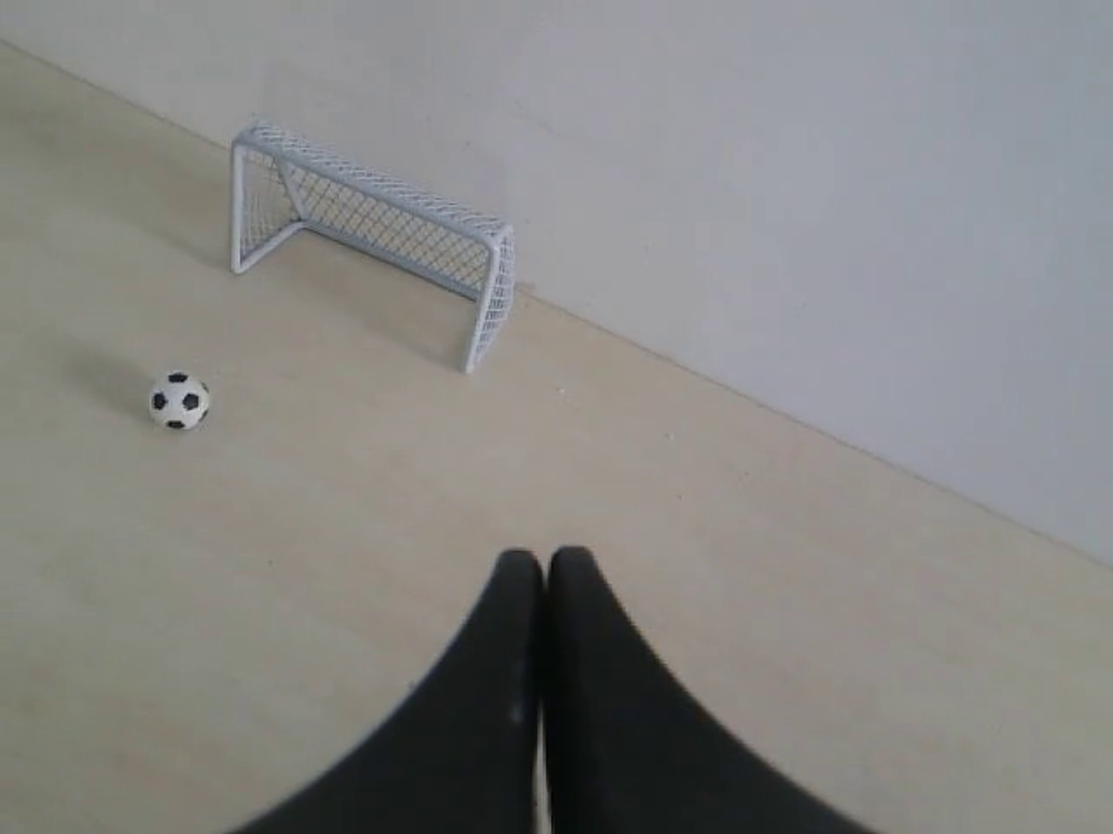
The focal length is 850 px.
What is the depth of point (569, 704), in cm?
8.4
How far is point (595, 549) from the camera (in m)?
0.57
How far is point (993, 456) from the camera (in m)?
0.66
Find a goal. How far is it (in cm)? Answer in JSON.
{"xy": [291, 183], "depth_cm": 69.5}
